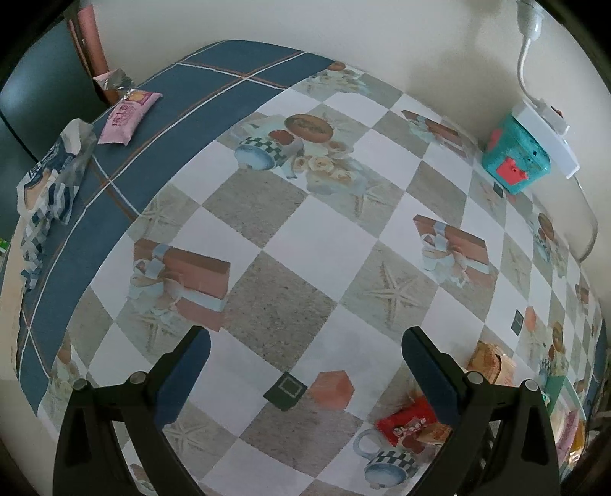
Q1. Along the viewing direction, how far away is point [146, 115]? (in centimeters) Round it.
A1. Around 21 centimeters.

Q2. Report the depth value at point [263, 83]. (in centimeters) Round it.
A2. Around 24 centimeters.

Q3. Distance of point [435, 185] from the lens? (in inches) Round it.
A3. Around 8 inches.

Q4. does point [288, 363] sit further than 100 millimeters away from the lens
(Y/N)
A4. Y.

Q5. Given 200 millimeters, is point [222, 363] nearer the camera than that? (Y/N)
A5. Y.

